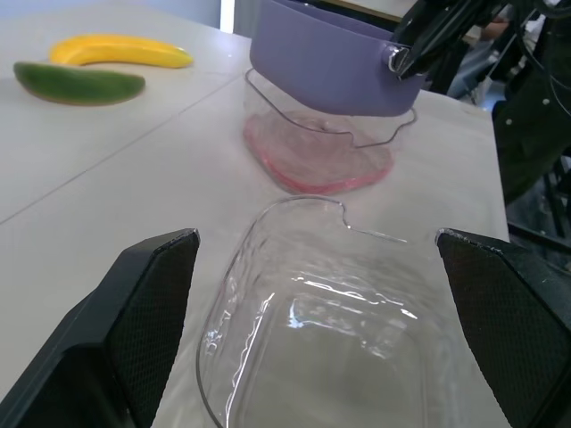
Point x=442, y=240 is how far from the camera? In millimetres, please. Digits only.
99
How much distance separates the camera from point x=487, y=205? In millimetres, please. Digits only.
390
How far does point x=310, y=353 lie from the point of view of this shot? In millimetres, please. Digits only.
220
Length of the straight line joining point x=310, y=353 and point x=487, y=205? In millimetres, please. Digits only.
286
